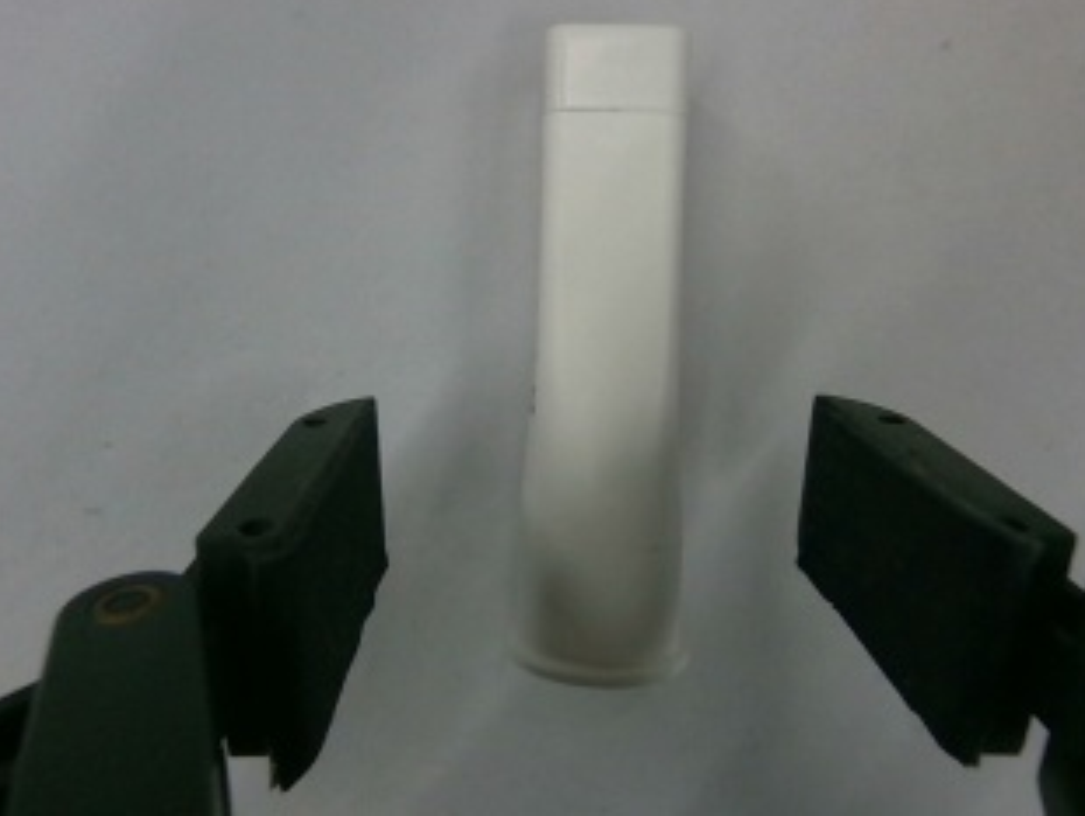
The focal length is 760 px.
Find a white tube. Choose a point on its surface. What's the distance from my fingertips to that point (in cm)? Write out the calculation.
Where the fingertips would meet: pixel (597, 446), depth ≈ 11.4 cm
White tube: pixel (607, 351), depth ≈ 11.3 cm
Ahead = object depth − fingertip depth = 11.3 − 11.4 = -0.1 cm
Right of the fingertips ≈ 0.1 cm
Down from the fingertips ≈ -1.4 cm
Straight-line distance = √(ahead² + right² + down²) = √((-0.1)² + 0.1² + (-1.4)²) = 1.4 cm
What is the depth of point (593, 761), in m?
0.139
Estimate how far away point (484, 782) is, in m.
0.140
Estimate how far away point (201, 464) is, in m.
0.137
